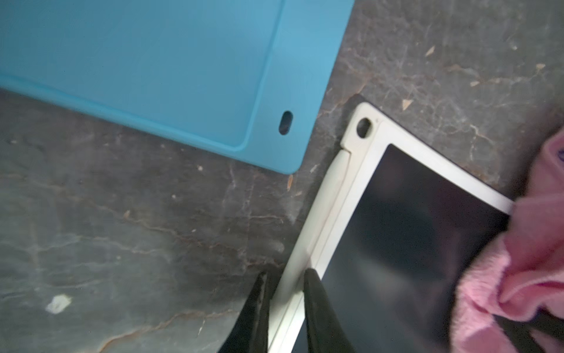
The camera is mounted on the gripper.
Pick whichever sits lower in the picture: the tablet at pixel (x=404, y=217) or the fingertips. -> The fingertips
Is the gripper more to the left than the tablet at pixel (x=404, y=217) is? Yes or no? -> Yes
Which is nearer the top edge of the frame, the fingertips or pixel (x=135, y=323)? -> The fingertips
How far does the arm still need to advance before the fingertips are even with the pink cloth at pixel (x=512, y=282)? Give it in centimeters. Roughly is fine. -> 1
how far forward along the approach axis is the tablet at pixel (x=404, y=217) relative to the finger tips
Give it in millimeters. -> 14
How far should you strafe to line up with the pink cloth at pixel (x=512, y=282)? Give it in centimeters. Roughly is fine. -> right 13
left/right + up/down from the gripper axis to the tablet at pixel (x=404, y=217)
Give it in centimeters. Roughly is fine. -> right 6 and up 3
